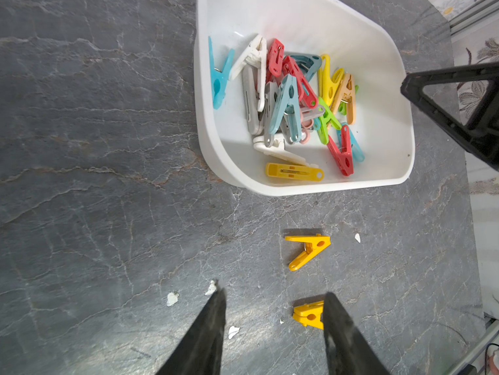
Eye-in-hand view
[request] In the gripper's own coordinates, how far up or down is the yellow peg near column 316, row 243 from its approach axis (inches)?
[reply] down: 2.8 in
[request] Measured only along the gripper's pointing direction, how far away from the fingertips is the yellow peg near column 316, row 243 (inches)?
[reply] 4.4 in
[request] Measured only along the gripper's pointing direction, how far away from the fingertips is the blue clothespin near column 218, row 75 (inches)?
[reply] 5.5 in
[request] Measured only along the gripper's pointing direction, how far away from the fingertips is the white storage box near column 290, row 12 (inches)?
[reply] 7.2 in
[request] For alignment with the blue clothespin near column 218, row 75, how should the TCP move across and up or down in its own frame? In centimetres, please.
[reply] left: 4.6 cm, up: 7.6 cm
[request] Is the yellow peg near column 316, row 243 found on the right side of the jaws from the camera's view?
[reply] yes
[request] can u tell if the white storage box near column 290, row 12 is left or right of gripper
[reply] right
